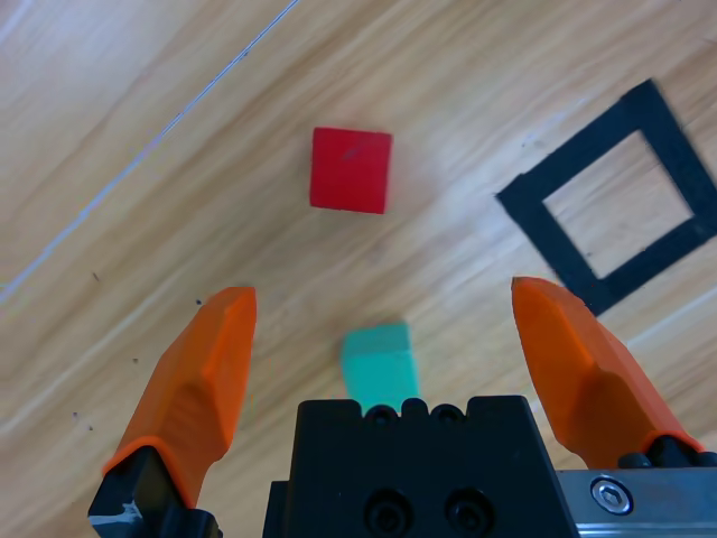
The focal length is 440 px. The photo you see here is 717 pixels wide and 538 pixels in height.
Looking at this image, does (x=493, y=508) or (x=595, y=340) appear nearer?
(x=493, y=508)

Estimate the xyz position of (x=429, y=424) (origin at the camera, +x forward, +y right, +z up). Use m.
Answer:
(0.076, 0.012, -0.026)

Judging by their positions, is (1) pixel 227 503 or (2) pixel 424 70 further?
(1) pixel 227 503

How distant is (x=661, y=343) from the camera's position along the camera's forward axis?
279 millimetres

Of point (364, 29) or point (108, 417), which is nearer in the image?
point (364, 29)

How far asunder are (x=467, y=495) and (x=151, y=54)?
27.8cm

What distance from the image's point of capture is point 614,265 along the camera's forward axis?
0.877ft

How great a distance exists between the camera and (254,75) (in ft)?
0.82

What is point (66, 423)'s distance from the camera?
1.066ft

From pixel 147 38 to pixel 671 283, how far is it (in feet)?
1.12

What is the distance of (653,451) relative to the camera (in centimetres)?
8.1

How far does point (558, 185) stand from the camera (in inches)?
10.09

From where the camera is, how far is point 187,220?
0.906 feet

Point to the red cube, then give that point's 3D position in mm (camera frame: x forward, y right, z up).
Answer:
(351, 169), at (222, -3, 52)

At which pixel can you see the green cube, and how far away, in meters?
[379, 363], 0.251 meters

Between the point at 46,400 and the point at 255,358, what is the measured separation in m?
0.17

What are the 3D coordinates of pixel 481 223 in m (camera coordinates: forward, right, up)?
(0.265, 0.074, 0.029)

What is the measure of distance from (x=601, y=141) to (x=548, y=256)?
0.07 m

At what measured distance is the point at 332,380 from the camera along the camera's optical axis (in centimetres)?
30.1
